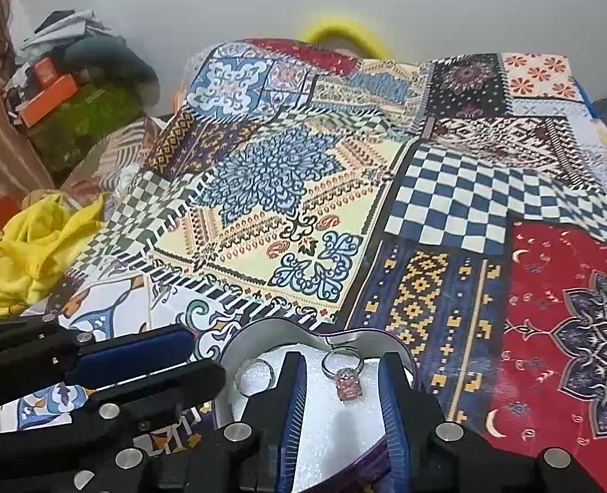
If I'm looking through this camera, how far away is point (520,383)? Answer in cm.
roughly 14.3 cm
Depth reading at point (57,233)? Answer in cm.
roughly 58.8 cm
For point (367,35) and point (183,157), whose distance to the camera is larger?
point (367,35)
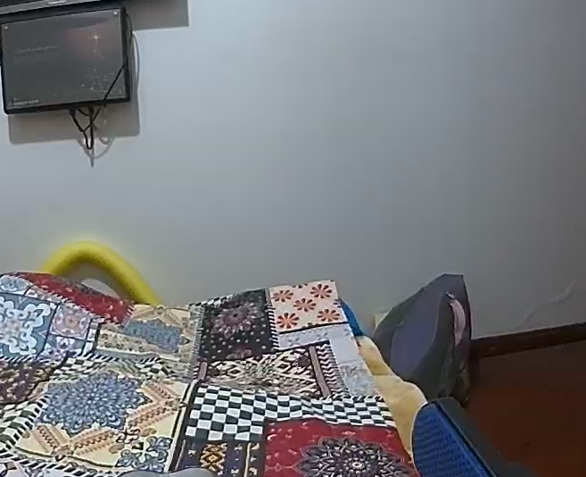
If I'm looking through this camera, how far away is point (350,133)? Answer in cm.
roughly 171.5 cm
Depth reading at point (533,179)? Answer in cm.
roughly 188.0 cm
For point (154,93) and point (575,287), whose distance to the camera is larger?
point (575,287)
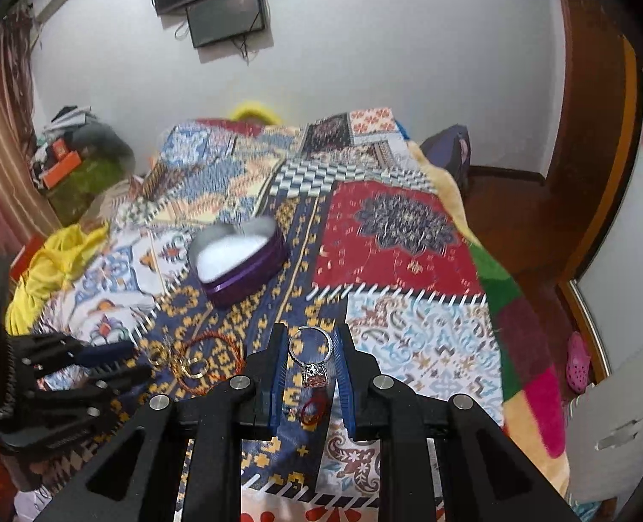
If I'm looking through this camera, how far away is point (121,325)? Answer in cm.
roughly 18.9 cm
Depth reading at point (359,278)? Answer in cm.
roughly 22.0 cm
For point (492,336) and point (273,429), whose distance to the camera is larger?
point (492,336)
